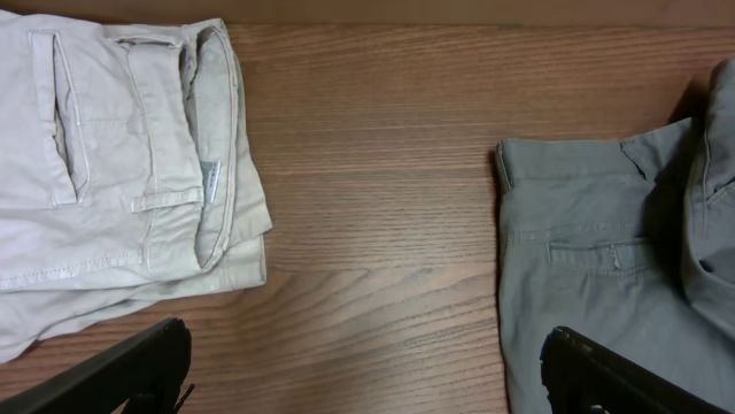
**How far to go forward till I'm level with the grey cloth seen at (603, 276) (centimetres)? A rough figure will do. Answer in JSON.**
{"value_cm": 21}

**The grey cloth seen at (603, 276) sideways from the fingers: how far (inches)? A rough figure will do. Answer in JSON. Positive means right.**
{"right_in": 8}

